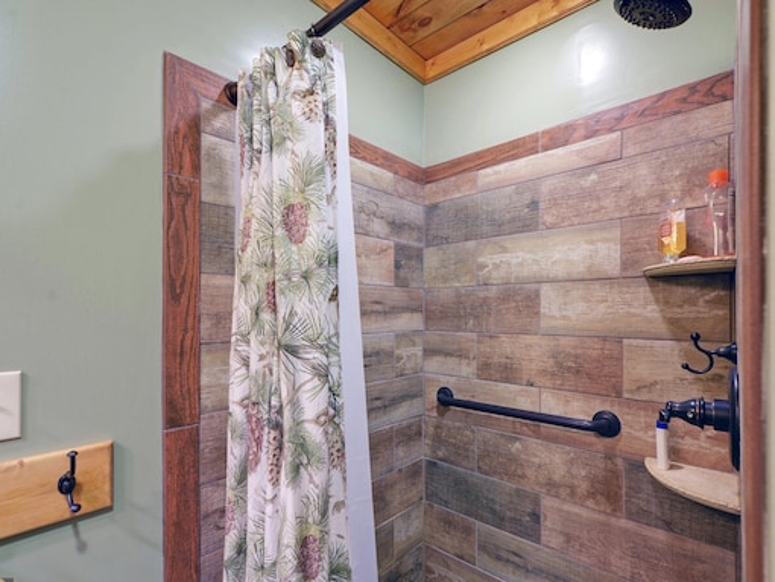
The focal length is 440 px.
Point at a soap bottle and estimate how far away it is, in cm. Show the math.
Location: (721, 213)
Endpoints: (718, 169), (722, 254)
Apparent size = √((722 − 718)² + (254 − 169)²) = 85 px
Physical size ≈ 17.7 cm
Depth = focal length × physical size ÷ apparent size = 440 × 17.7 ÷ 85 = 91.6 cm
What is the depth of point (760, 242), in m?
0.328
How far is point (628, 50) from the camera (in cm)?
105.5
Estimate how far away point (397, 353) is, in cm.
134.8
